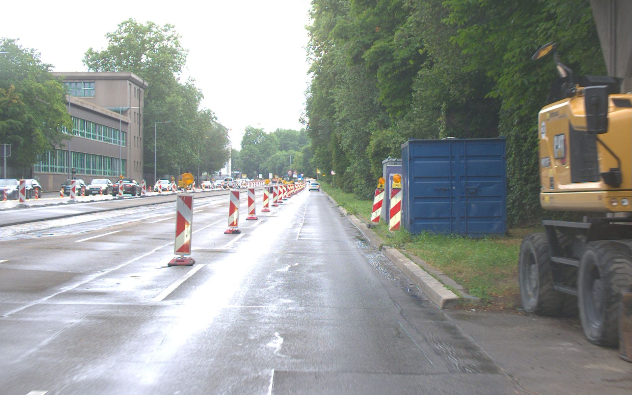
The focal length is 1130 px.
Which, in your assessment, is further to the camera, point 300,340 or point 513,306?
point 513,306

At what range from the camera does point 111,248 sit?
81.4 feet

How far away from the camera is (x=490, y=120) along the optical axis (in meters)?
37.3

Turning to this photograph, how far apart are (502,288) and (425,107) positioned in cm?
2715

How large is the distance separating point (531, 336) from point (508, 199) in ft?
50.5

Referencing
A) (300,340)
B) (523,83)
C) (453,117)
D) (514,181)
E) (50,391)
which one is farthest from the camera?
(453,117)

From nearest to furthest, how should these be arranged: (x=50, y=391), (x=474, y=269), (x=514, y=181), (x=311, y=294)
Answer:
(x=50, y=391) < (x=311, y=294) < (x=474, y=269) < (x=514, y=181)

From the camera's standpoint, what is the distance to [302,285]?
17333mm

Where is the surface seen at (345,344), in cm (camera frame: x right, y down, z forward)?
(31, 147, 1104)

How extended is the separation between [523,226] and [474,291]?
58.0 feet

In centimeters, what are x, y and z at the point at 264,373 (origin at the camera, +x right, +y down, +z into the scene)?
(-40, 145, 920)

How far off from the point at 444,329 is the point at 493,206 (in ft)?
49.3

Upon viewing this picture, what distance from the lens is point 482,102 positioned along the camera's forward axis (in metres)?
38.6

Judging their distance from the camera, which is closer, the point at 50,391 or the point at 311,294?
the point at 50,391

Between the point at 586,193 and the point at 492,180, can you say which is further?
the point at 492,180

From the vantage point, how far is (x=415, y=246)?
23463 millimetres

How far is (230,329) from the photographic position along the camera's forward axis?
1164 centimetres

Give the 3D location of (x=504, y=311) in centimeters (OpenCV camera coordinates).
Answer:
(233, 143, 1375)

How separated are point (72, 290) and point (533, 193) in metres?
18.5

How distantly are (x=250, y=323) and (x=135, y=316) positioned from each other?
1.40m

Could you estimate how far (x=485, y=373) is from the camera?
9444 mm

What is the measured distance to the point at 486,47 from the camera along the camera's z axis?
27.5 metres

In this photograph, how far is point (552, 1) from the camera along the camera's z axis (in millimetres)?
21739
